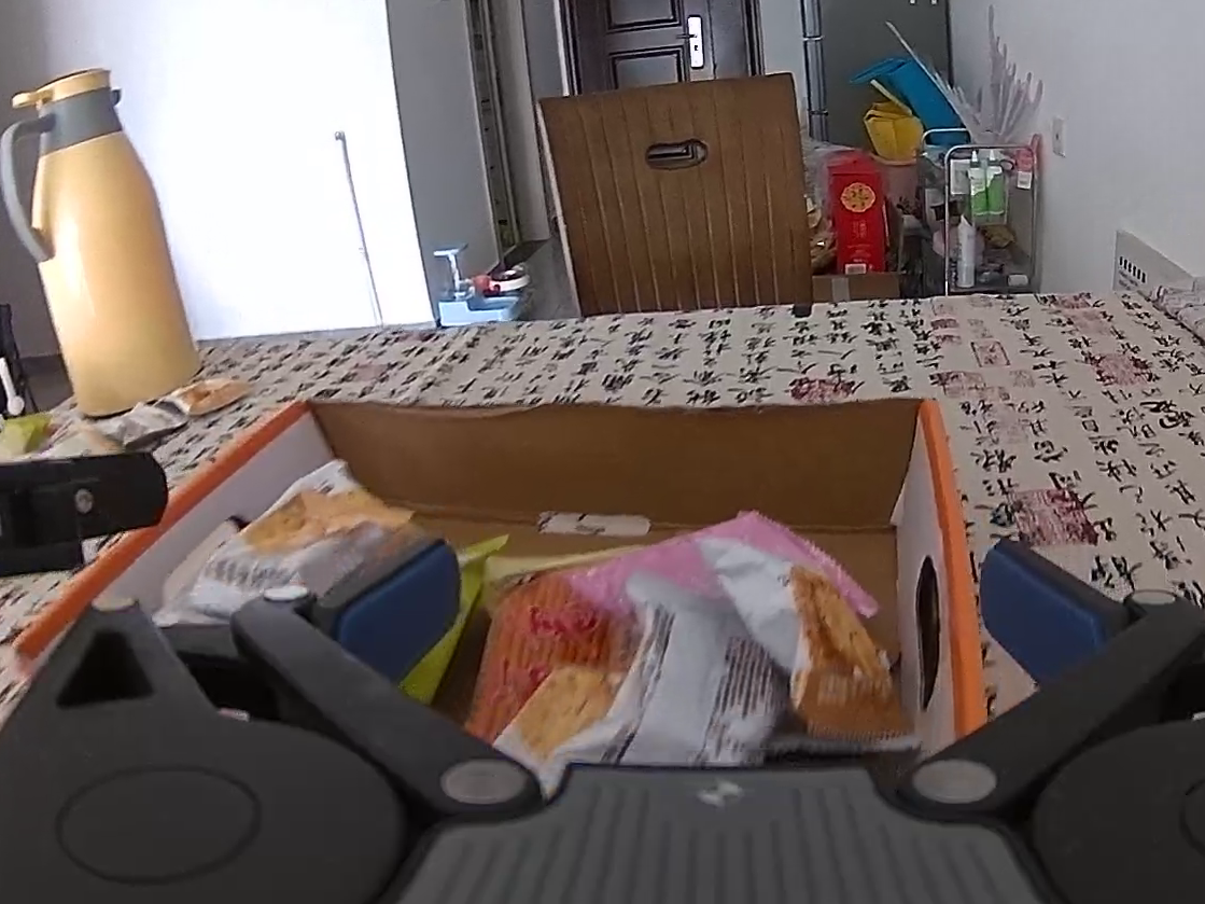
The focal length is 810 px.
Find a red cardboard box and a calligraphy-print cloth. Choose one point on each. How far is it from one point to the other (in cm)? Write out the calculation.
Red cardboard box: pixel (855, 180), depth ≈ 189.3 cm
Calligraphy-print cloth: pixel (1100, 437), depth ≈ 42.0 cm
Offset in the image plane ≈ 48.7 cm
Depth offset = 189.3 − 42.0 = 147.3 cm
Total distance = √(offset in the image plane² + depth offset²) = √(48.7² + 147.3²) = 155.1 cm
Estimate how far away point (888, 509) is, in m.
0.358
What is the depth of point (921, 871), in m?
0.046
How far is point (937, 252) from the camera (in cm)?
205.7
